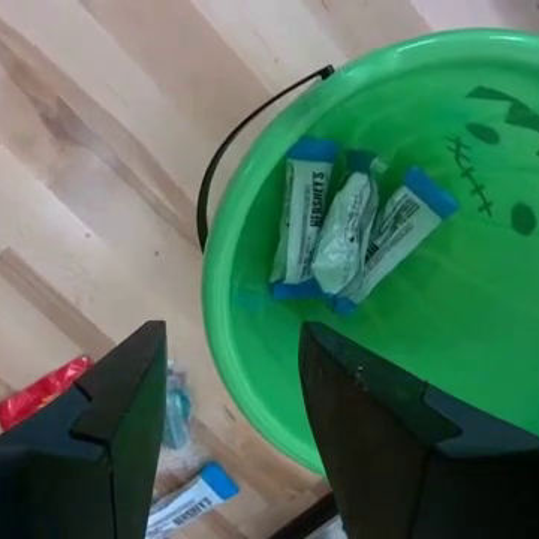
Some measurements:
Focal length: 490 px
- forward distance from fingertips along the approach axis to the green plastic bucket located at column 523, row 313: 10.4 centimeters
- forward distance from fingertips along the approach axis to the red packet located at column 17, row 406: 17.7 centimeters
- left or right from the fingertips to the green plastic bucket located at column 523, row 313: right
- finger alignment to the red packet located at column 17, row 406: left 13.4 centimeters and down 14.7 centimeters
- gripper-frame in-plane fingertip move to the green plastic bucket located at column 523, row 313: right 13.7 centimeters and down 4.2 centimeters
